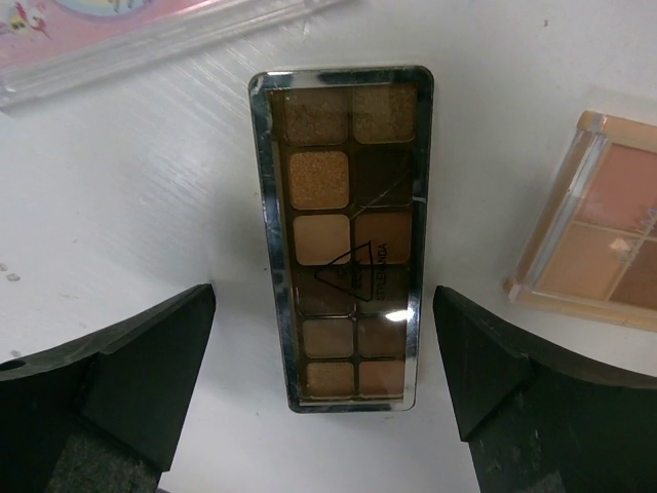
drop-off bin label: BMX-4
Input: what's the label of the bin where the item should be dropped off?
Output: the drop-off bin label is BMX-4.
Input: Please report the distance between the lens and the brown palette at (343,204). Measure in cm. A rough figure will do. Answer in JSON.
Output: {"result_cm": 13}
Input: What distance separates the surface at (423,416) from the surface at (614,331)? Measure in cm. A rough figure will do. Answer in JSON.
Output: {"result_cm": 9}
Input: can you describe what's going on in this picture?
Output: a long makeup palette with brown and tan shades under a clear lid sits in the middle, with dark gripper fingers on either side of it. part of a peachy palette shows at the right edge, and a clear and pink case is cut off at the top left.
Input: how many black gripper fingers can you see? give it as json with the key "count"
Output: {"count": 2}
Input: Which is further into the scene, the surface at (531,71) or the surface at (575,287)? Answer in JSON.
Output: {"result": "surface at (575,287)"}
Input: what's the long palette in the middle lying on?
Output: a white surface
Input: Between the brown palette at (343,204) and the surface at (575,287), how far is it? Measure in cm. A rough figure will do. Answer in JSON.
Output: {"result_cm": 9}
